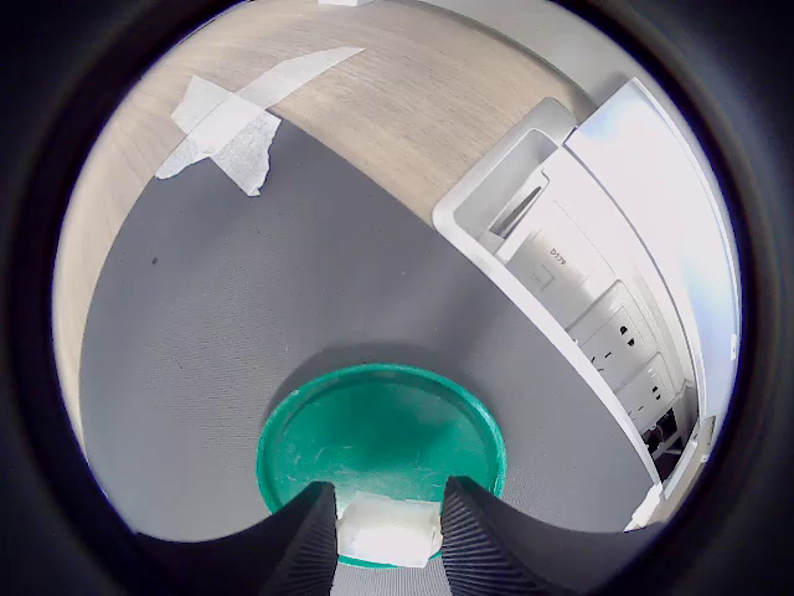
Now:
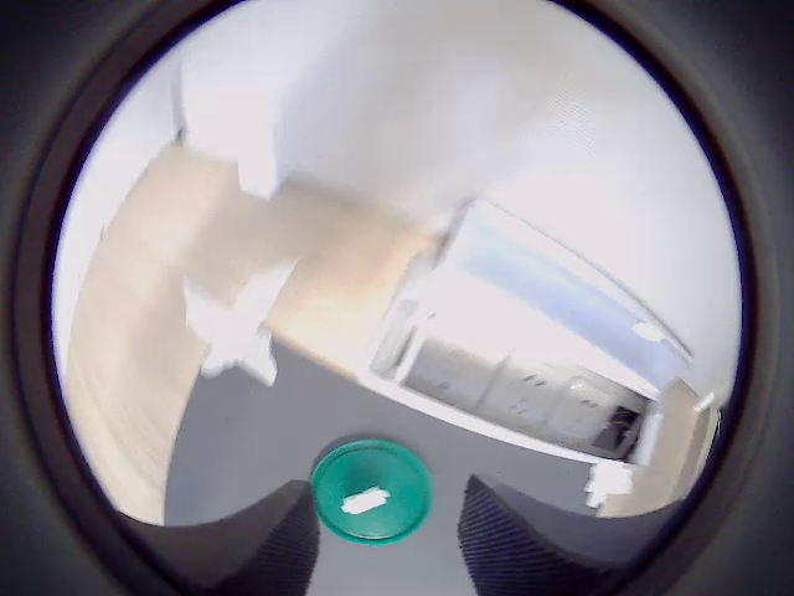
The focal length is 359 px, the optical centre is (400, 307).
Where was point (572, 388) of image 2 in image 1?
[652, 365]
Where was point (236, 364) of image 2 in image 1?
[207, 158]
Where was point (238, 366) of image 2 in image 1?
[213, 161]
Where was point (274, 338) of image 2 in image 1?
[292, 120]
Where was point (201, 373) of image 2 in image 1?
[158, 172]
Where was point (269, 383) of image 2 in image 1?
[251, 189]
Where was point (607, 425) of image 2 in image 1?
[653, 426]
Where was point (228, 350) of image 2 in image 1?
[208, 138]
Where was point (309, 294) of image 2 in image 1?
[381, 74]
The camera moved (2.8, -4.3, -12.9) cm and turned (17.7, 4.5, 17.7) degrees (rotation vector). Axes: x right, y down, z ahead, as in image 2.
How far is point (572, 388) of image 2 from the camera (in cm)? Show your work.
Same point in image 1: (652, 365)
Lens distortion: too large to triangulate
Depth by eye ≈ 35.0 cm
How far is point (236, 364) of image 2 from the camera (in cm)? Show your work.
Same point in image 1: (207, 158)
Lens distortion: too large to triangulate
Depth by eye ≈ 23.9 cm
